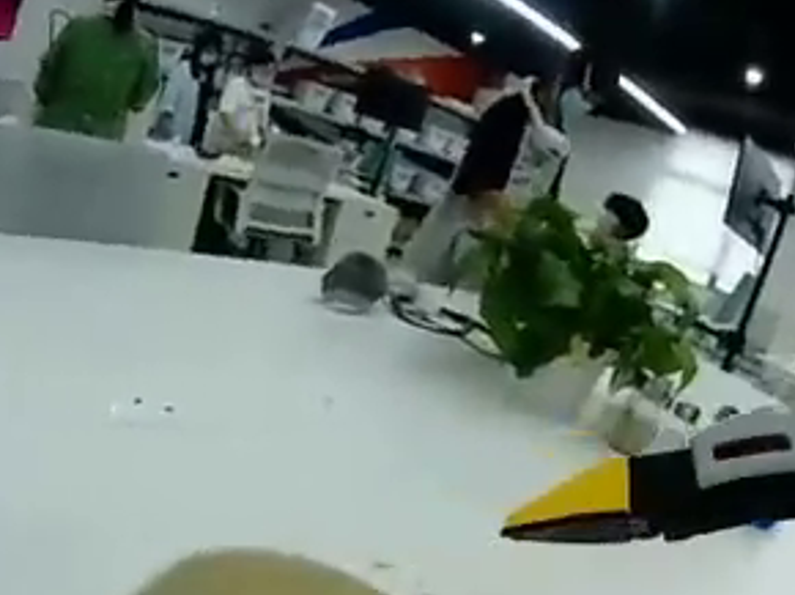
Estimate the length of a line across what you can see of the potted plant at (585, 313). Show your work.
True span ≈ 38.7 cm
Endpoints: (475, 250), (691, 374)
Span in pixels = √((691 − 475)² + (374 − 250)²) = 249 px
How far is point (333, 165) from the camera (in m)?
3.074
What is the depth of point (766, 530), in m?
0.751
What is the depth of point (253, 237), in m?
2.891
